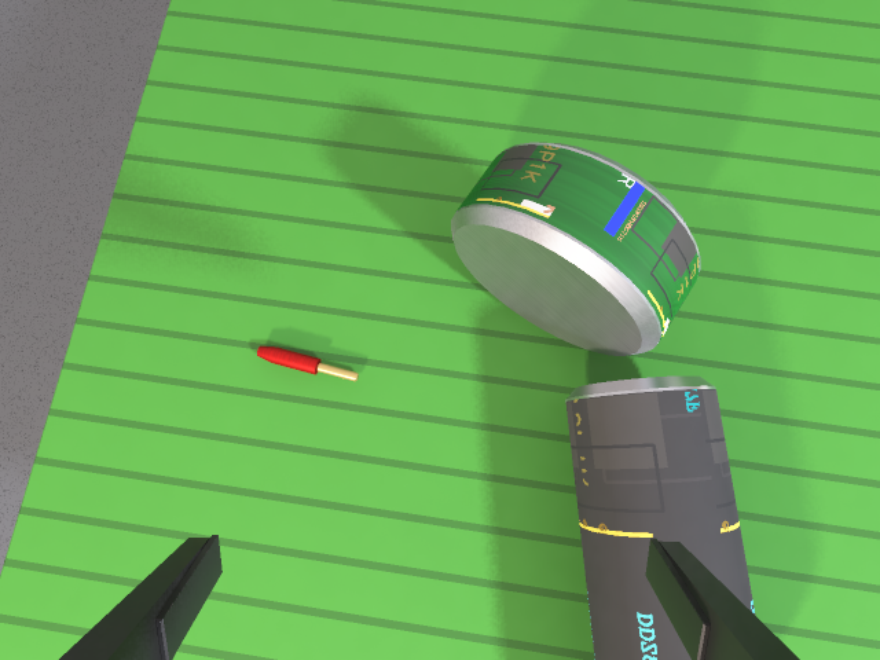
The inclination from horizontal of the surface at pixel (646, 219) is 19 degrees.
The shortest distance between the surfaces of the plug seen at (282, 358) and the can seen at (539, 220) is 6 centimeters.
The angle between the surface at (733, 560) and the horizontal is 34 degrees.
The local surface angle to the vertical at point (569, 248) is 46 degrees.
